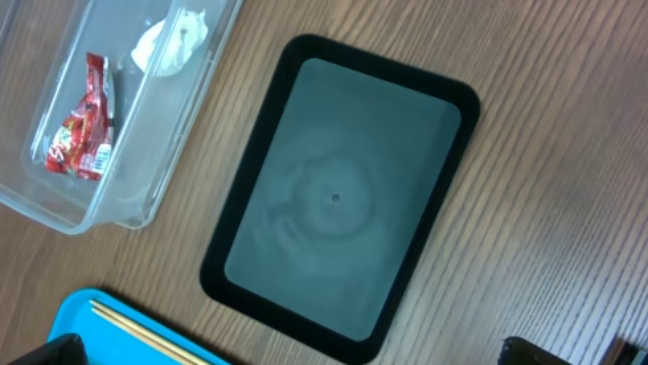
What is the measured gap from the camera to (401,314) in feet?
1.378

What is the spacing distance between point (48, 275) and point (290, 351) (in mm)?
307

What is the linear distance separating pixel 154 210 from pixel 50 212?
10.4 centimetres

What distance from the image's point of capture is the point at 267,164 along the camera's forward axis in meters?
0.444

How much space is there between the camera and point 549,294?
0.400m

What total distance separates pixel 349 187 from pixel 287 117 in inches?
3.78

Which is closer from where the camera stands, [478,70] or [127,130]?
[127,130]

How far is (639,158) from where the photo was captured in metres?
0.394

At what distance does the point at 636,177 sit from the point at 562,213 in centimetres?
6.6

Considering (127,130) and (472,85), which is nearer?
(127,130)

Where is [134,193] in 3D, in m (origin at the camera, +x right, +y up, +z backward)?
(-0.194, -0.011, -0.423)

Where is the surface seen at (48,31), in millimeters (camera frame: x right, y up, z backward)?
(-301, 166, -450)

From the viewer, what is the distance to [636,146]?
1.296 feet

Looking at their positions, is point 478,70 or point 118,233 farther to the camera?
point 118,233

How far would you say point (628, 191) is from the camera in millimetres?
394

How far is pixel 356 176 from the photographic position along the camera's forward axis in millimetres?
430

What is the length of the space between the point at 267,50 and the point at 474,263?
0.967 ft

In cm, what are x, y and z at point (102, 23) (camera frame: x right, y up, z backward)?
(-25.3, 18.2, -47.7)

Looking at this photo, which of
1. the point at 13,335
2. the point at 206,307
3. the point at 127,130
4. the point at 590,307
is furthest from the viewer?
the point at 13,335

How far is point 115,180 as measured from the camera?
14.83 inches

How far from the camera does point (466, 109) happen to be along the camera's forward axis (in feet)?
1.360

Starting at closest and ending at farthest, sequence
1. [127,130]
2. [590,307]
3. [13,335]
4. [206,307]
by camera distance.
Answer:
[127,130]
[590,307]
[206,307]
[13,335]

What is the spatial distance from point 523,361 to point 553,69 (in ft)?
1.268
